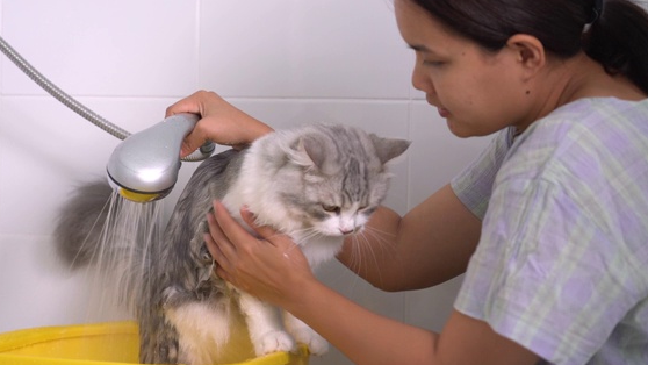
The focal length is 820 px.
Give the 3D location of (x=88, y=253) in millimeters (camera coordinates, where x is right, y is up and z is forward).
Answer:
(-476, -145, 1659)

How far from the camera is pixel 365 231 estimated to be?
4.71ft

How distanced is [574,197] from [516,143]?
0.42ft

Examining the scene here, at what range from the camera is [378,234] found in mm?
1448

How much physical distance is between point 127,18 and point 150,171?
2.31ft

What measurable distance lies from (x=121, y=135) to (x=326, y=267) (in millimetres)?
506

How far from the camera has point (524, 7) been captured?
0.99 metres

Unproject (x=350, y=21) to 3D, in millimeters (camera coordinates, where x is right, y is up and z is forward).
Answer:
(52, 322, 1653)

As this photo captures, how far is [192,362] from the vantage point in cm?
130

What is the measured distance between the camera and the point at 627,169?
923mm

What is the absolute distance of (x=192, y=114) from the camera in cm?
135

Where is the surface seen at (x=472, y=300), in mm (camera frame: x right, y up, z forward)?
(164, -131, 914)

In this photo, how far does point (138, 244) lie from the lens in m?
1.49

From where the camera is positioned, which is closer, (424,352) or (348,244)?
(424,352)

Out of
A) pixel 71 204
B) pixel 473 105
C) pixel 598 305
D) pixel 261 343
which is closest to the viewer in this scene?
pixel 598 305

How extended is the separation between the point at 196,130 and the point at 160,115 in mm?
430

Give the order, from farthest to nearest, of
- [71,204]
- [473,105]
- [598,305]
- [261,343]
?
[71,204] > [261,343] > [473,105] > [598,305]

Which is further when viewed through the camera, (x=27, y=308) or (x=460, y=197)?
(x=27, y=308)

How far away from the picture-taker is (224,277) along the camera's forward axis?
4.16ft

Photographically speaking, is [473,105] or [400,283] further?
[400,283]

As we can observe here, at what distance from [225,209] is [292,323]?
0.80 ft

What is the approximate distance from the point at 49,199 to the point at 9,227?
108 mm

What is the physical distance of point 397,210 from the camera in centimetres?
168
